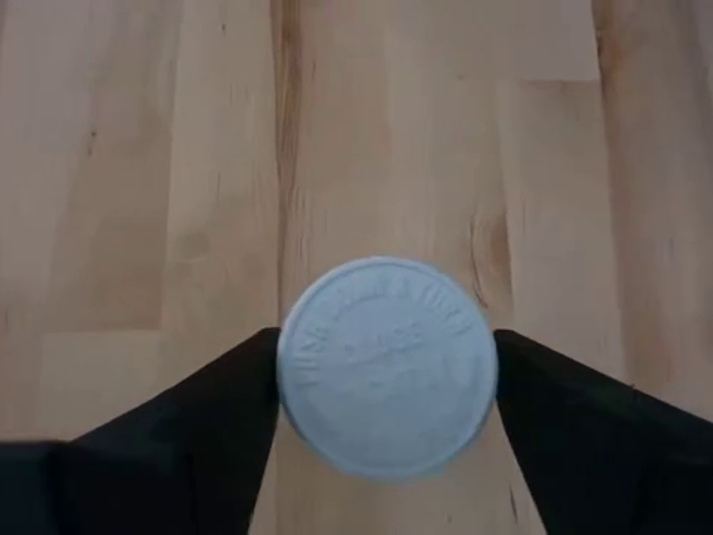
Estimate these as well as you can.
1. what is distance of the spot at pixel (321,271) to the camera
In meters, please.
about 0.192 metres
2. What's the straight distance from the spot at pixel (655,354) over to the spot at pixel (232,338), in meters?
about 0.165 metres
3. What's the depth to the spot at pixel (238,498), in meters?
about 0.077 metres
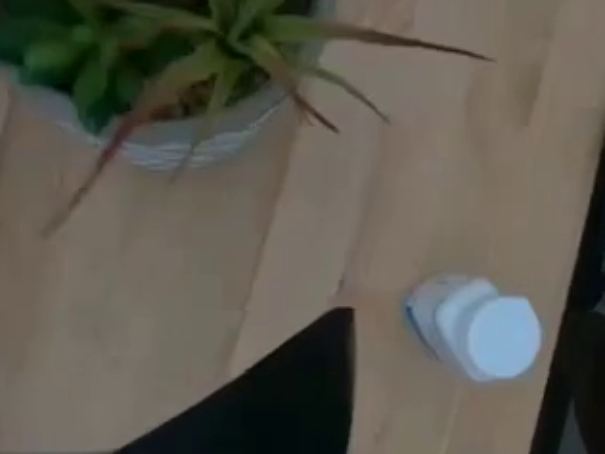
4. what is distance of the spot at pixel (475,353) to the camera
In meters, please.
about 0.289 metres
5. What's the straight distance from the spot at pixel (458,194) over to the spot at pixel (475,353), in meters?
about 0.121 metres
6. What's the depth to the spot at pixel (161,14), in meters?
about 0.198 metres
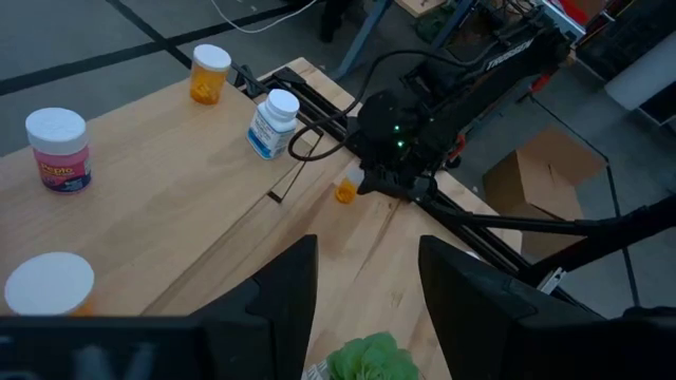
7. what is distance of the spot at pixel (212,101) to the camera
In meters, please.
about 0.467 metres
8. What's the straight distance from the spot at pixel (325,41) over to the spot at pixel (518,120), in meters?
about 2.312 metres
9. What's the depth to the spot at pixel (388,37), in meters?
about 3.235 metres
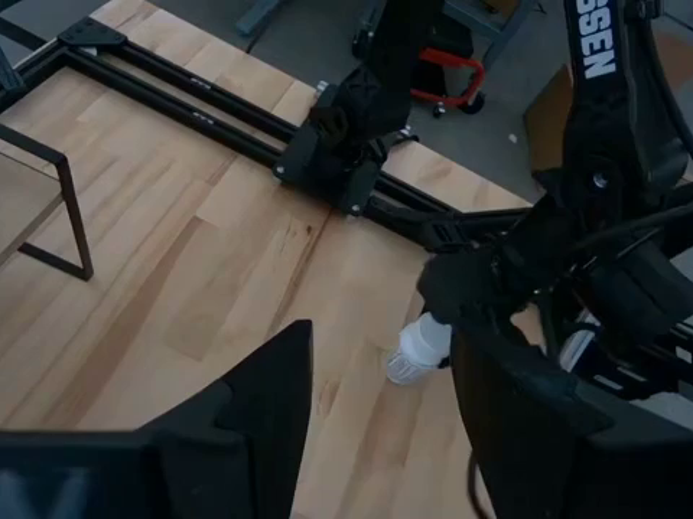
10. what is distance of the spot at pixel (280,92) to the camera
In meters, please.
about 0.695 metres
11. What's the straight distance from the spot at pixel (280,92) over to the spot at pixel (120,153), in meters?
about 0.253 metres
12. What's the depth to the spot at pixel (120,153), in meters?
about 0.556 metres
